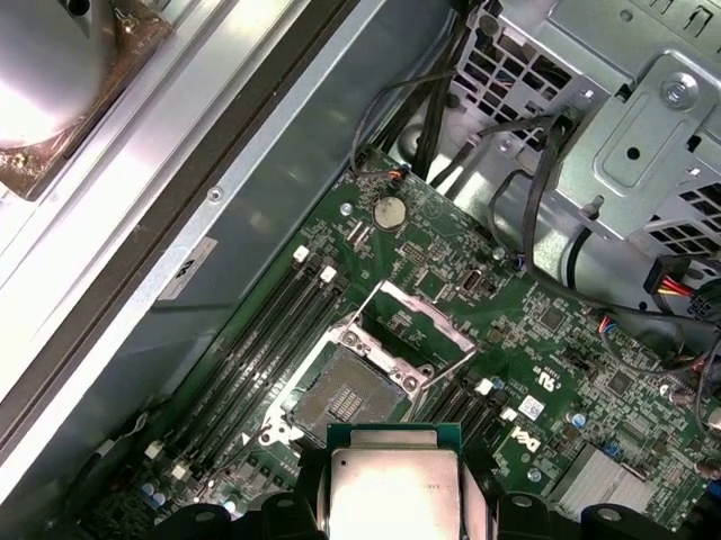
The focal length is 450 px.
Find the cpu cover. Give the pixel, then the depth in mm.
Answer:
(433,316), 280 mm

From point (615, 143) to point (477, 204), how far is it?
0.10 m

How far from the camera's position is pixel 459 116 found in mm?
303

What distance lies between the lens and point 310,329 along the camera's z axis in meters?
0.28

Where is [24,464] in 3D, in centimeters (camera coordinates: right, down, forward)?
(-10.1, 5.7, 13.3)

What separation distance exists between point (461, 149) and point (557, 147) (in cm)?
9.4

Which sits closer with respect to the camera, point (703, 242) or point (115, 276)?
point (115, 276)

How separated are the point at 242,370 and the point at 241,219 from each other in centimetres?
13.4

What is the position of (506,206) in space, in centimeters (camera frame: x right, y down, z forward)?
(9.7, -4.7, 29.7)

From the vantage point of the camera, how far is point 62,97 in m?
0.29

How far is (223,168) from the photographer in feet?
0.45

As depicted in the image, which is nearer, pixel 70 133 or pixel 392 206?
pixel 392 206

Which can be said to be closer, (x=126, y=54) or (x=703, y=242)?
(x=703, y=242)

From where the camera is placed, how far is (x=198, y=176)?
0.14 metres

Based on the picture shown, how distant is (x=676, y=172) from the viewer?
0.20m

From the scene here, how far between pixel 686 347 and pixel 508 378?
114 millimetres

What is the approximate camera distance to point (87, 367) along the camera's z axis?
0.439 feet

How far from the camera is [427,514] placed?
0.14m
